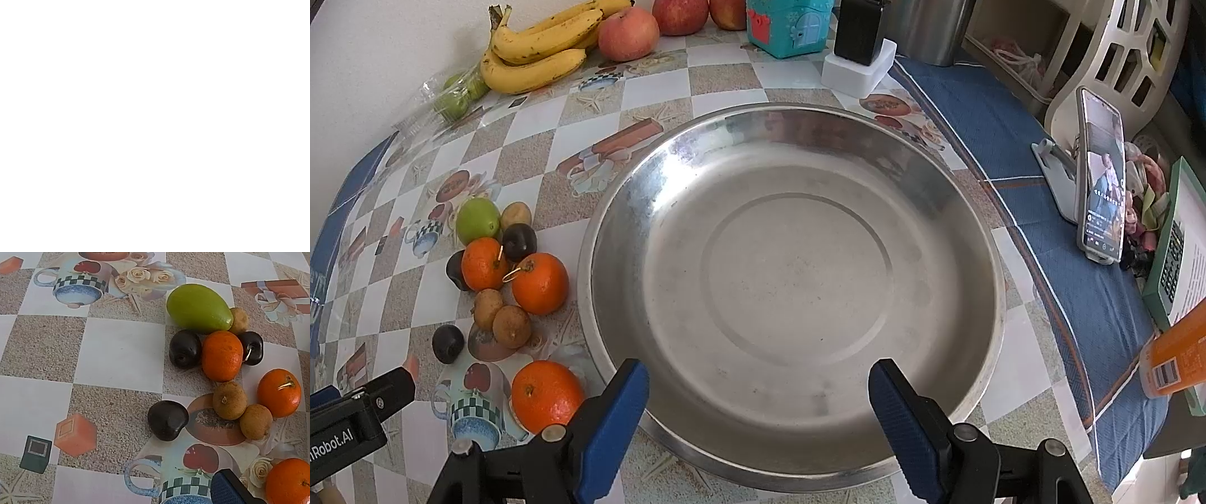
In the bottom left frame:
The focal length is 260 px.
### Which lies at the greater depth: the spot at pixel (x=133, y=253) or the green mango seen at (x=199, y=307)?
The spot at pixel (x=133, y=253)

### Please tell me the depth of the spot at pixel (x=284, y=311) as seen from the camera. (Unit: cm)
23.8 centimetres

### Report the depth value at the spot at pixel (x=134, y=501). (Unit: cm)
15.4 centimetres

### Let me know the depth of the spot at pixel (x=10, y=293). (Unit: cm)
21.1 centimetres

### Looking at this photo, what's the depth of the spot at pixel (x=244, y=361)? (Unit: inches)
7.6 inches

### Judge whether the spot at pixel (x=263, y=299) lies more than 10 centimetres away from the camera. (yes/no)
Yes

